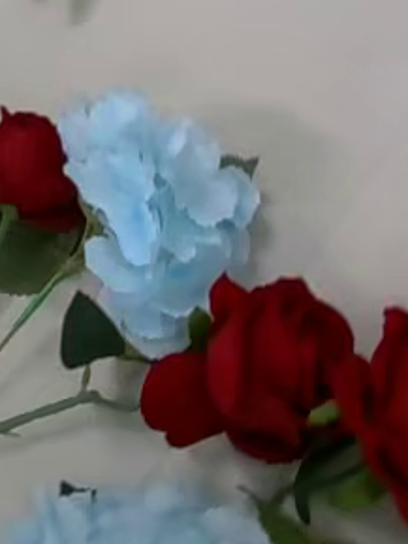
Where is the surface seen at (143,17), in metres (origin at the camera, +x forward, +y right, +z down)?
(0.524, -0.043, -0.182)

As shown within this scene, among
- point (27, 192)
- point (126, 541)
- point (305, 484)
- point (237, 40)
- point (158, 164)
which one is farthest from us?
point (237, 40)

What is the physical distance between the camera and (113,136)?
14.79 inches

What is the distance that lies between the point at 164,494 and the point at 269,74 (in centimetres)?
26.1

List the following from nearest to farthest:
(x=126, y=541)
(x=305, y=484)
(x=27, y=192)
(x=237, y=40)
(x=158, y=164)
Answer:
(x=126, y=541), (x=305, y=484), (x=158, y=164), (x=27, y=192), (x=237, y=40)

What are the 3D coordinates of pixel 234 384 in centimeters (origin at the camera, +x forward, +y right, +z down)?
(31.8, 1.2, 4.8)

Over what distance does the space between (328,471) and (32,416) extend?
0.188 meters

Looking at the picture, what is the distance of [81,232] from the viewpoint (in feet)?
1.530

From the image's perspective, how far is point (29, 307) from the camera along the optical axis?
44.1 cm

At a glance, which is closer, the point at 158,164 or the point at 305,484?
the point at 305,484

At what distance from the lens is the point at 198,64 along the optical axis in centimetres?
48.6

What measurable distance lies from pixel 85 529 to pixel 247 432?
0.290ft

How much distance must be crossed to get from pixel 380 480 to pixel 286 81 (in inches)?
9.69

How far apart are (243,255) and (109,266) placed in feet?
0.263

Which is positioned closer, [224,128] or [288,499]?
[288,499]

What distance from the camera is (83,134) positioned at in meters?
0.393

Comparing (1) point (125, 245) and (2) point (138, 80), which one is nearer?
(1) point (125, 245)

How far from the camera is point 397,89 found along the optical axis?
1.375 feet

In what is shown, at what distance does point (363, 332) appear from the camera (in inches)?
14.76

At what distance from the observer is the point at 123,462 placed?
399 mm

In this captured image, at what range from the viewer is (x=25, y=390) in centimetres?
44.4

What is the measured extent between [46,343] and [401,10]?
0.288m

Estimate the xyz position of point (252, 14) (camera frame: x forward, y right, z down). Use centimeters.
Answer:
(48.4, 3.1, -16.8)
